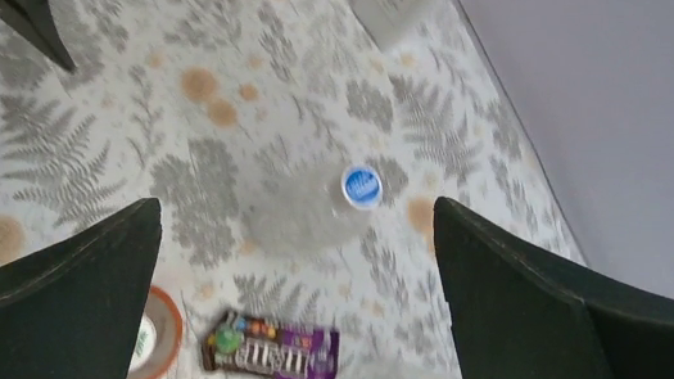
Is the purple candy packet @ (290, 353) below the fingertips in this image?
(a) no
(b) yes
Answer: (b) yes
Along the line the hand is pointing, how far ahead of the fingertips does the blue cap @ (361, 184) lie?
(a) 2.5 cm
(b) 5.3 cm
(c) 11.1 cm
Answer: (c) 11.1 cm
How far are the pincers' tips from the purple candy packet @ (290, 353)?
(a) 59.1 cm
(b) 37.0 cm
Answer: (b) 37.0 cm
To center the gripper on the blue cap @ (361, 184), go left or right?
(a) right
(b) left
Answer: (a) right
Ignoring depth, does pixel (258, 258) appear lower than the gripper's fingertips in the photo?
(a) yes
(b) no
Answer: (a) yes
